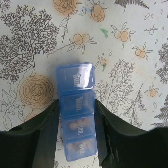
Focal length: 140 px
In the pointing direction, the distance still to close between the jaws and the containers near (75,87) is 0.008 meters.
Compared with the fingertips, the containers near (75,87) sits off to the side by 0.002 meters to the left.
